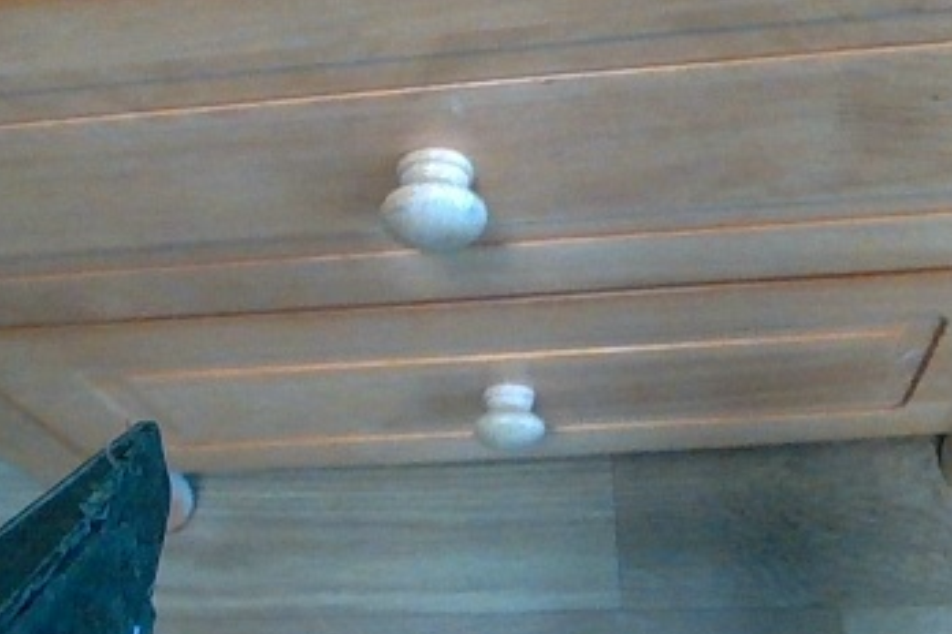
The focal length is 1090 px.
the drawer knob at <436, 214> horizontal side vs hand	left
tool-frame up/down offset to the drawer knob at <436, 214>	down: 6 centimetres
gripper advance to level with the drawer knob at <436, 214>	14 centimetres
